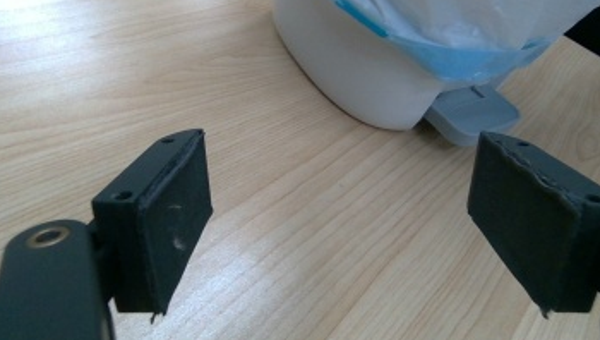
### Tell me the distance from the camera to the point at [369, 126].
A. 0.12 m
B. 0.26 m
B

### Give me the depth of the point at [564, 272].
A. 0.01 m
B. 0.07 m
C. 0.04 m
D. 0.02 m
B

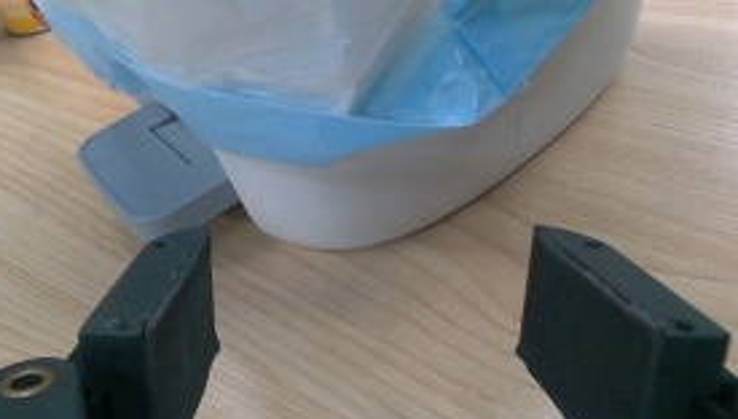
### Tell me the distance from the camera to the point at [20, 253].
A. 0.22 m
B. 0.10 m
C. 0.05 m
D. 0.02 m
A

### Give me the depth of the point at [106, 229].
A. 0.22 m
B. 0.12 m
A

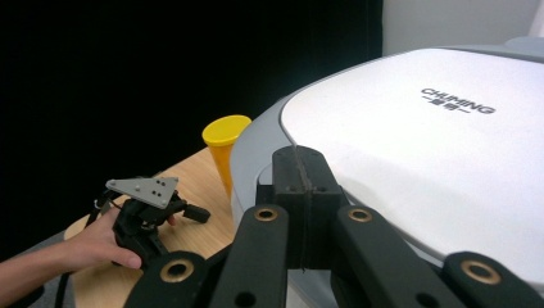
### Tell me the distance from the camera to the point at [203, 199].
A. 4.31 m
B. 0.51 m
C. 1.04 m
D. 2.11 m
B

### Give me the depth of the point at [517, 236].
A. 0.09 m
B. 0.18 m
A

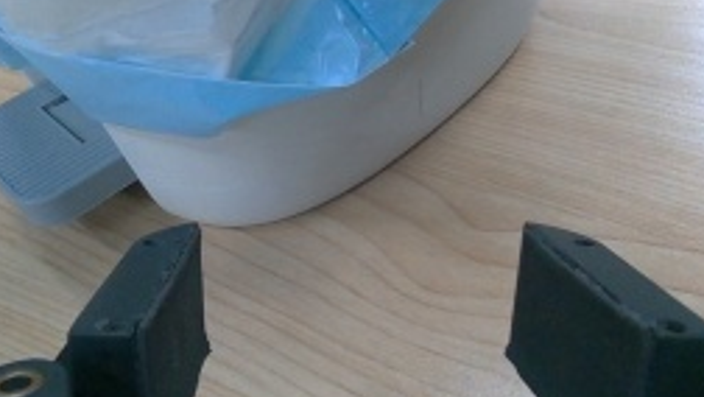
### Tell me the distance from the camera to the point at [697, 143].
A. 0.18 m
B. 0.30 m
A

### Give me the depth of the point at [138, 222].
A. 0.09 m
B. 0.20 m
B

